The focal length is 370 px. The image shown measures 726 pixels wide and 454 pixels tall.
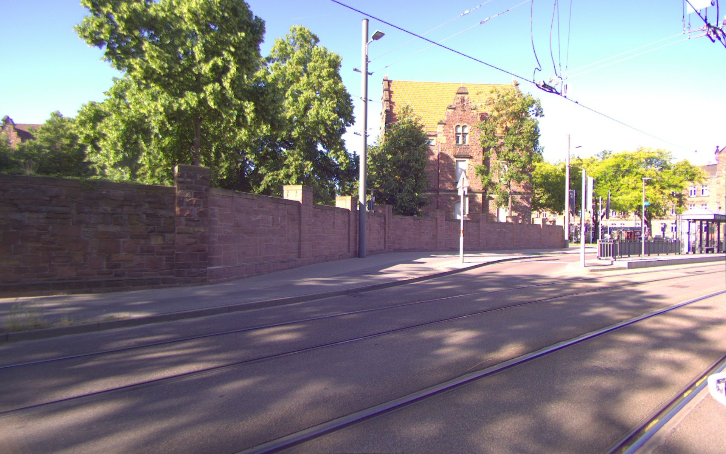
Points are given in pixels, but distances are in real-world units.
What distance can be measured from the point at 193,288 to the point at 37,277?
113 inches

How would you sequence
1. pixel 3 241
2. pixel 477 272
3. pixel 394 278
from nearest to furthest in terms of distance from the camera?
pixel 3 241, pixel 394 278, pixel 477 272

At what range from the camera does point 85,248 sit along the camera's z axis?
7894 mm

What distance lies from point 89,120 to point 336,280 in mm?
14648

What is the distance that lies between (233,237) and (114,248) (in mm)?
2678

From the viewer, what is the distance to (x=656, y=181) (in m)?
48.1

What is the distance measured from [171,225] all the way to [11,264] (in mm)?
2853

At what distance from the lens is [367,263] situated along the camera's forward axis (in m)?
14.0

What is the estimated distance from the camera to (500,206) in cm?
4460

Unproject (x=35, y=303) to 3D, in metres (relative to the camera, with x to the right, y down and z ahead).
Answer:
(-5.83, 1.25, 6.57)

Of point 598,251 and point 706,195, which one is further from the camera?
point 706,195

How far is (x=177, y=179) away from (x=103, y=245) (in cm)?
205

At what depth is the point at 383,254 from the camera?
17.8m

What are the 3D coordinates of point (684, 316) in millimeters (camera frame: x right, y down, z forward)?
(5799, 1513, 6771)

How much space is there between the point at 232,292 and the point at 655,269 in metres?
16.5

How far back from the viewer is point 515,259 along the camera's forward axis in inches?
751

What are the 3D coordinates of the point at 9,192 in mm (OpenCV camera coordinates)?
(-6919, -695, 7229)

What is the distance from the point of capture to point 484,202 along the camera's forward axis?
44.3 meters

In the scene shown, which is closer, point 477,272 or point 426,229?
point 477,272

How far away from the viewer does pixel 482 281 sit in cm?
1090

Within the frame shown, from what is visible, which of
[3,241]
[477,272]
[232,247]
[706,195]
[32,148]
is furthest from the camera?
[706,195]

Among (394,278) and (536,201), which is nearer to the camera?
(394,278)

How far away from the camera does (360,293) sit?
9042 millimetres
